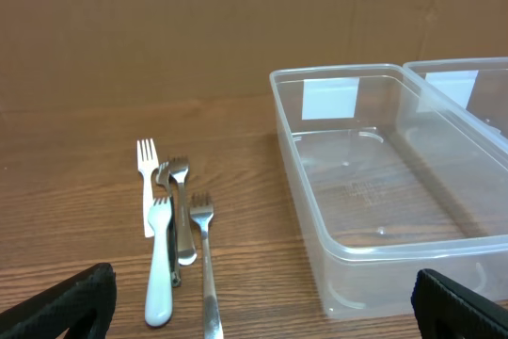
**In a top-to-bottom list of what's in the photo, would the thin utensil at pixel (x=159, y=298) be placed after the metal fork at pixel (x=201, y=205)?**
Yes

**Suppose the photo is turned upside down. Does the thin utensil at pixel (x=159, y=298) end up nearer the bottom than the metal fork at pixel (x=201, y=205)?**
No

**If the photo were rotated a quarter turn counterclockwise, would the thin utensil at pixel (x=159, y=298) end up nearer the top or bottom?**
Bottom

